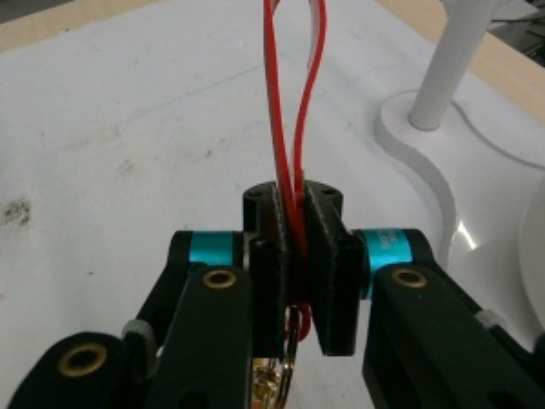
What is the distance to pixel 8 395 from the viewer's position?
182mm

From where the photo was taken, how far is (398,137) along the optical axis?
256 millimetres

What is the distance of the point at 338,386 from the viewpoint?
0.19 m

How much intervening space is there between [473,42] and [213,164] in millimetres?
162

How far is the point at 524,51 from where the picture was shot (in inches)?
49.98

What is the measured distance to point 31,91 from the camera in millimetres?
298

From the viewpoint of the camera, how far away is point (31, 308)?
205 mm

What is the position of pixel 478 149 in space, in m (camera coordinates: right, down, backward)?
(0.126, -0.034, -0.250)

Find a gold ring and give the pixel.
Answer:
(277, 366)

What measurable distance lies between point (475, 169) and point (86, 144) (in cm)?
25.3

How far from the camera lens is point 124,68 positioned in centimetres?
31.4

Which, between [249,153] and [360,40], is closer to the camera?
[249,153]

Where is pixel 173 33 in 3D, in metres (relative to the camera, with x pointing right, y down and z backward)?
(-0.087, -0.150, -0.340)

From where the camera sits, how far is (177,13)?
35.7cm

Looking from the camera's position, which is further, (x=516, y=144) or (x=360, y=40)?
(x=360, y=40)

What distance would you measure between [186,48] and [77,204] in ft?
0.54

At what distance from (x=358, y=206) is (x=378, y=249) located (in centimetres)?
16.2
